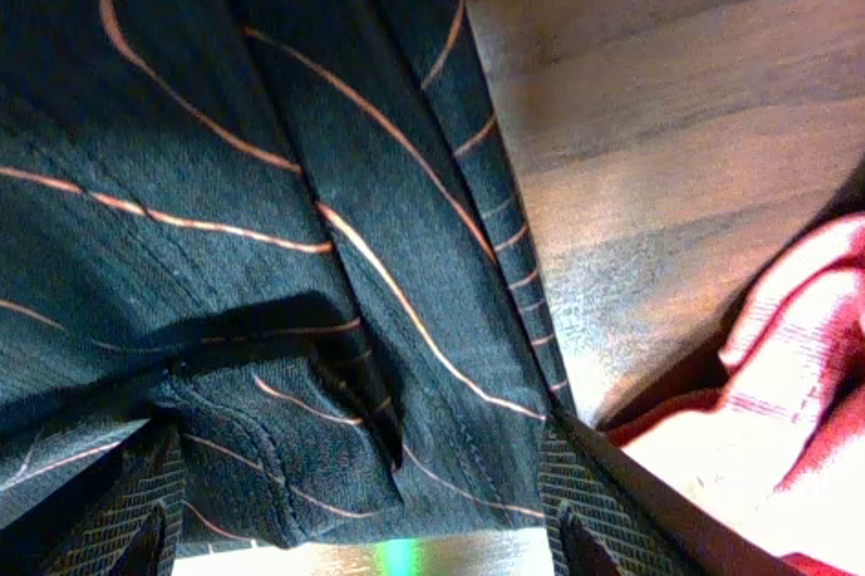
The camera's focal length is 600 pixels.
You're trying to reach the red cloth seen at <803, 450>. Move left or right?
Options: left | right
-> right
